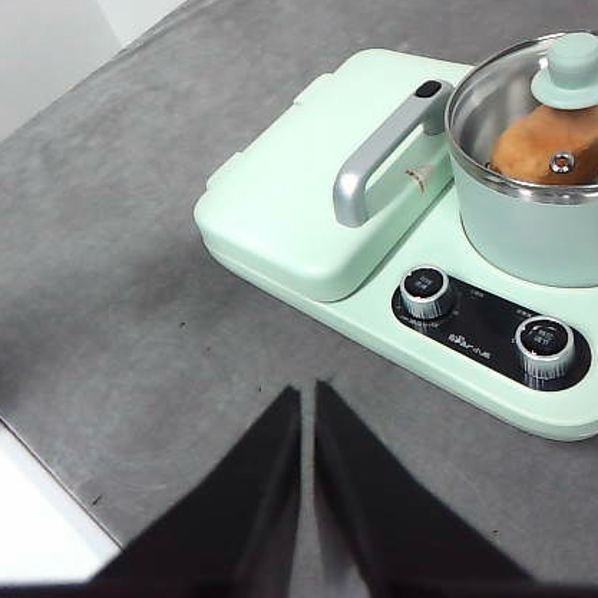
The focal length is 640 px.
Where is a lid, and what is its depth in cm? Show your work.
Pixel: (581, 93)
Edge pixels: (575, 33), (591, 199)
Span in pixels = √((591 - 575)² + (199 - 33)²) = 167 px
Physical span ≈ 9.9 cm
Depth = focal length · physical span / span in pixels = 640 · 9.9 / 167 = 37.9 cm
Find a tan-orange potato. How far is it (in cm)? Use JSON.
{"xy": [551, 138], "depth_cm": 40.0}
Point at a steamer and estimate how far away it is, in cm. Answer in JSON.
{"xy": [581, 234], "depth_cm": 38.4}
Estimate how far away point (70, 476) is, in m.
0.504
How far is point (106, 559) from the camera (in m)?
0.450
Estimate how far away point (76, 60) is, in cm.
150.2
